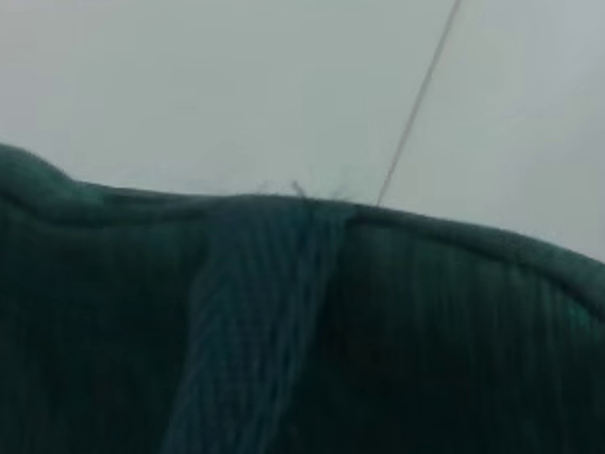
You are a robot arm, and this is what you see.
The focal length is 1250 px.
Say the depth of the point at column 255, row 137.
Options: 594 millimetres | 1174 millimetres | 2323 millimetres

594 millimetres

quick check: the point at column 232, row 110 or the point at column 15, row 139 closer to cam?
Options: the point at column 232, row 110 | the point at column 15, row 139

the point at column 15, row 139

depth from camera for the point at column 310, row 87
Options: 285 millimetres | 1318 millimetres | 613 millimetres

613 millimetres

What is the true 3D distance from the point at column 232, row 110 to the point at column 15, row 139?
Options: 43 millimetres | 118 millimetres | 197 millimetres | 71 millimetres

118 millimetres

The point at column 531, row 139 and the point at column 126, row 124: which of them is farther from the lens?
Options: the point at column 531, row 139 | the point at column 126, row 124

the point at column 531, row 139

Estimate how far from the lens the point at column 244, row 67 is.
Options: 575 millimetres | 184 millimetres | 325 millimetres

575 millimetres

